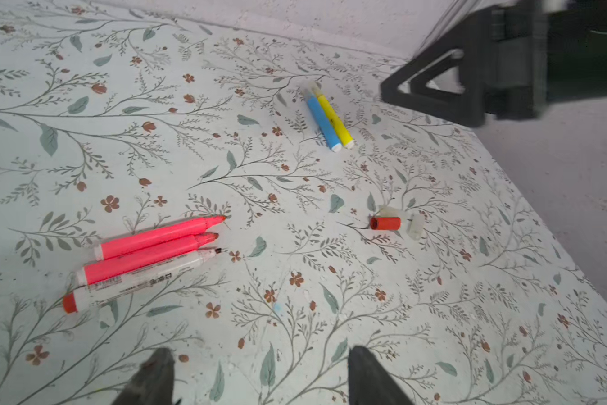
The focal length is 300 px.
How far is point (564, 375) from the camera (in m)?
0.376
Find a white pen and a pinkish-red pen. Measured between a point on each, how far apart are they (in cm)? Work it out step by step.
White pen: at (96, 293), depth ≈ 23.4 cm
Pinkish-red pen: at (120, 246), depth ≈ 26.0 cm
Offset across the image ≈ 3.0 cm
Depth offset = 26.0 - 23.4 = 2.6 cm
Distance = √(offset across the image² + depth offset²) = √(3.0² + 2.6²) = 4.0 cm
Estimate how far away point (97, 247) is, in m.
0.256
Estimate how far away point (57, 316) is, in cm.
23.0
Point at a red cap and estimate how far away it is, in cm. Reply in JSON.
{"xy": [69, 302], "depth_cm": 22.7}
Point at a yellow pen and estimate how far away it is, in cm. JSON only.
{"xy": [332, 117], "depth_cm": 47.7}
